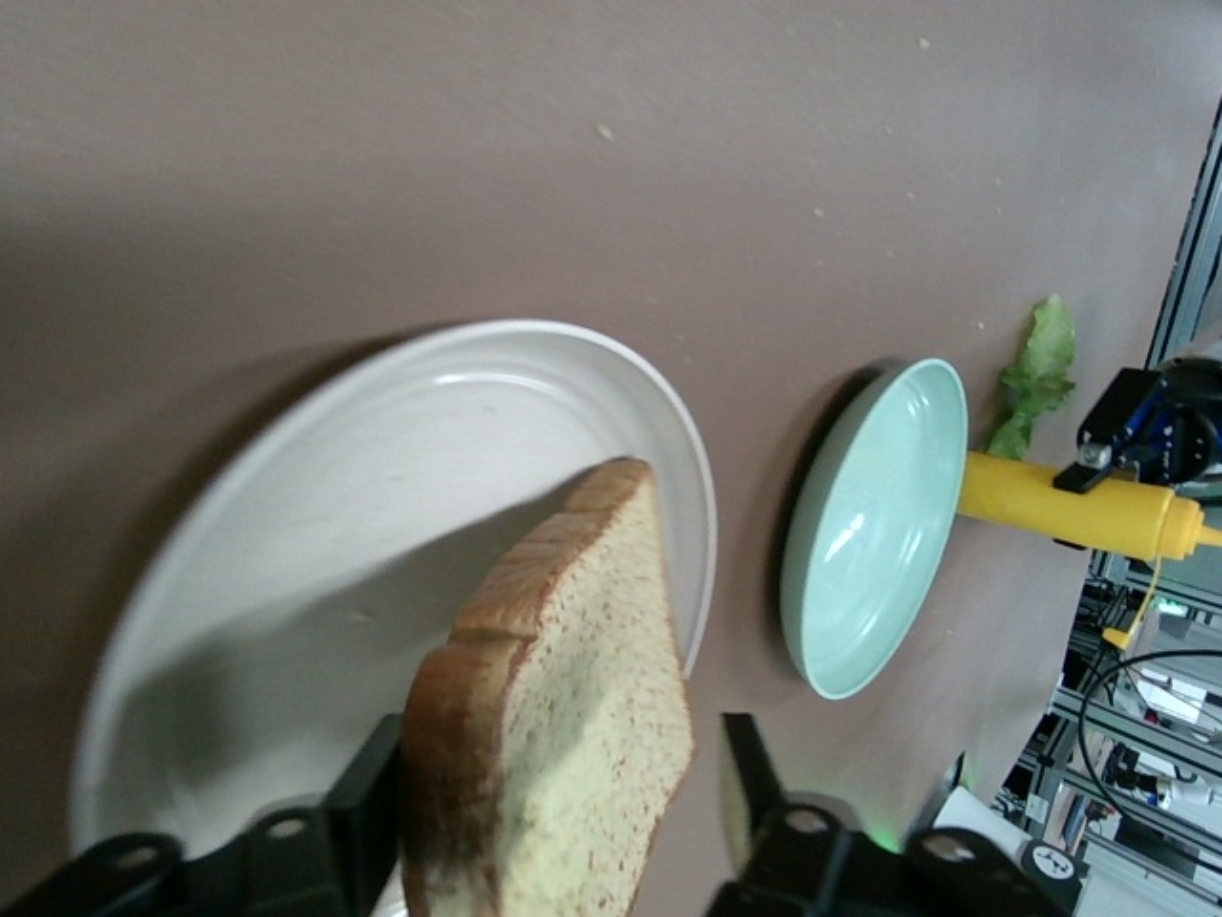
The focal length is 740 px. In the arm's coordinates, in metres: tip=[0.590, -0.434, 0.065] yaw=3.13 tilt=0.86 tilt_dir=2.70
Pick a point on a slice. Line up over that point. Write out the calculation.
Slice: pixel (545, 721)
Going straight down, the gripper lands at: (564, 742)
Error right in the picture ≈ -0.005 m
Error up in the picture ≈ 0.011 m
Picture right, in the arm's axes = (cos(yaw), sin(yaw)) = (cos(3.13), sin(3.13)) = (-1.000, 0.012)
Picture up, in the arm's axes = (-sin(yaw), cos(yaw)) = (-0.012, -1.000)
Move = error right × picture right + error up × picture up = -0.005 × (-1.000, 0.012) + 0.011 × (-0.012, -1.000) = (0.005, -0.011) m
Goal = tip + move = (0.590, -0.434) + (0.005, -0.011) = (0.595, -0.445) m
Length of the move = √(0.005² + (-0.011)²) = 0.012 m
Lined up already (within 0.02 m)? 0.012 < 0.02, so yes
